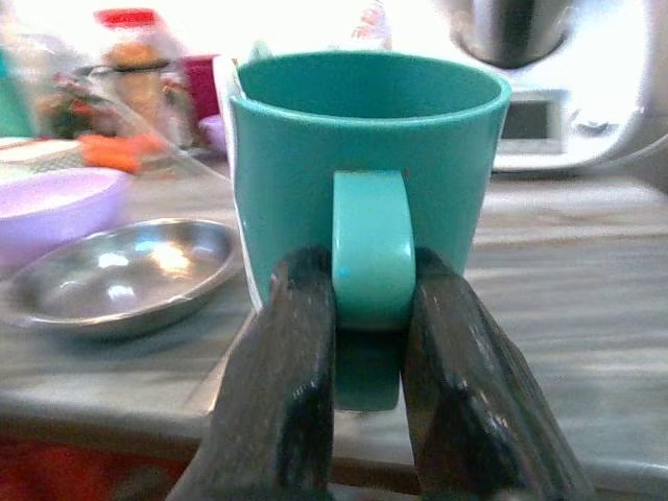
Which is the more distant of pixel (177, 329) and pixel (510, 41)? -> Pixel (510, 41)
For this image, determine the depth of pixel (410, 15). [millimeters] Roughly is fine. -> 603 millimeters
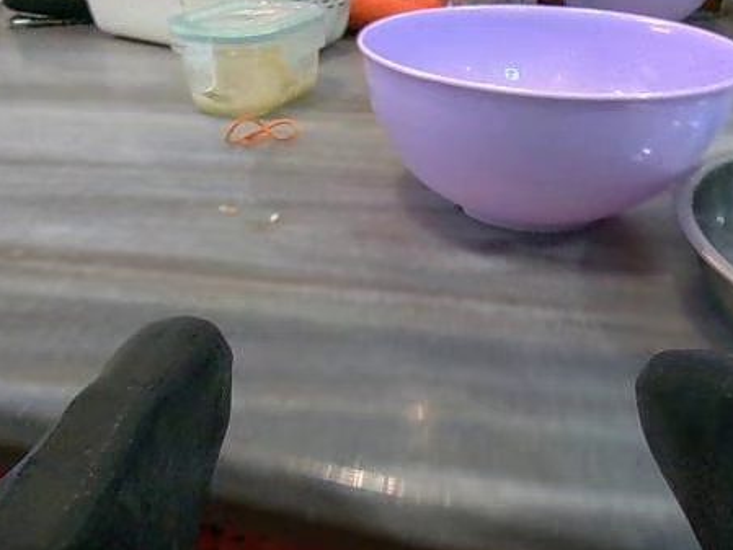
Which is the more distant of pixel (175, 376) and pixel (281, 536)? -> Pixel (281, 536)
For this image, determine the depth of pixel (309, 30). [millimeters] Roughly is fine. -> 373 millimeters
